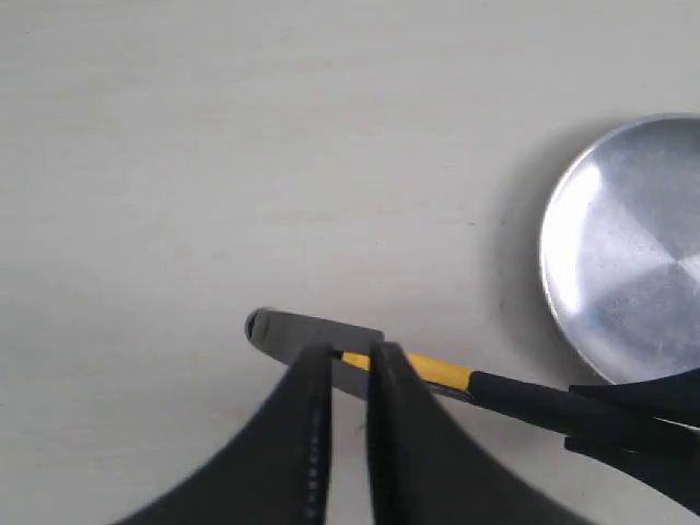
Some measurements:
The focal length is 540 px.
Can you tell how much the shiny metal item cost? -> No, I can't tell its price.
depth from camera for the shiny plate seen at (628,253)
[cm] Roughly is fine. -> 39 cm.
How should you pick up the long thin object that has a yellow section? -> Grip it gently but firmly near its middle.
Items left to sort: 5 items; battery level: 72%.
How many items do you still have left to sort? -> I have 5 items left to sort.
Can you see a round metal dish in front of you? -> Yes, there is a round metal dish on the right.
